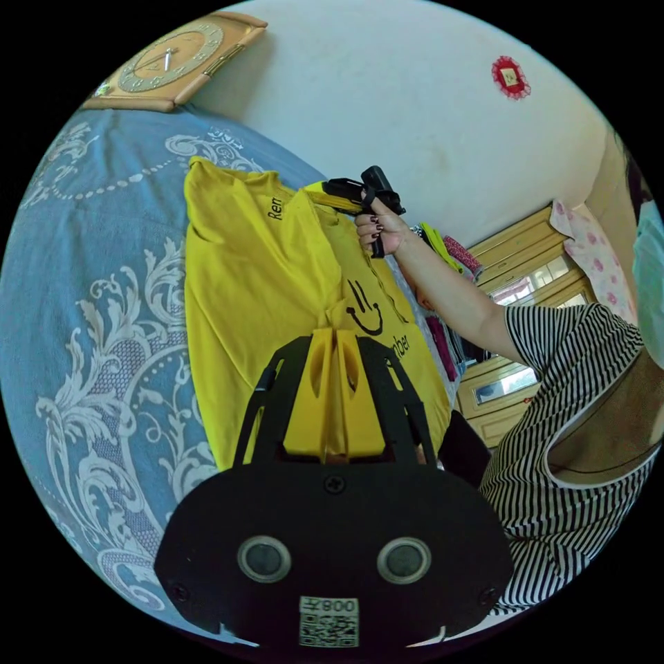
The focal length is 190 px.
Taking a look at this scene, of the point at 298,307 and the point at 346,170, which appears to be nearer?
the point at 298,307

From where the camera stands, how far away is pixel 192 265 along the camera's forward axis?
8.37 inches

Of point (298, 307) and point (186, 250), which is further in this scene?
point (298, 307)

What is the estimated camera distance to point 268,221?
36.1 cm

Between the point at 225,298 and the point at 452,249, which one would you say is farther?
the point at 452,249

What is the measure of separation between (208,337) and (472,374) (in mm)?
3002

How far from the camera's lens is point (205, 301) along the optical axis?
21.4cm

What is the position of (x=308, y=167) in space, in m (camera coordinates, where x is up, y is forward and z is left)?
(0.847, 0.745, 0.131)

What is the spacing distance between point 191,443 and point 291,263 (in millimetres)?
328

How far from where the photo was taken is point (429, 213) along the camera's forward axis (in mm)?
1360

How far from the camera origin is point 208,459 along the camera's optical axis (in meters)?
0.156

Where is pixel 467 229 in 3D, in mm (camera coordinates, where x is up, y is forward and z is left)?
(1228, 1711, -1518)

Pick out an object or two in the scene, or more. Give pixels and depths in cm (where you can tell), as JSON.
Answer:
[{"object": "wood-framed clock", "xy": [173, 62]}, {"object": "yellow short-sleeve shirt", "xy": [256, 290], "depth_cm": 28.5}, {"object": "blue patterned bedspread", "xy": [90, 290]}]

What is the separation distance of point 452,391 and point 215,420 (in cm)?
131.4

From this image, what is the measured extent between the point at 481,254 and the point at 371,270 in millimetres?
2300

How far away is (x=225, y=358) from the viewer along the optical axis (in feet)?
0.674

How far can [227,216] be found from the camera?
278 mm

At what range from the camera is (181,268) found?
209mm
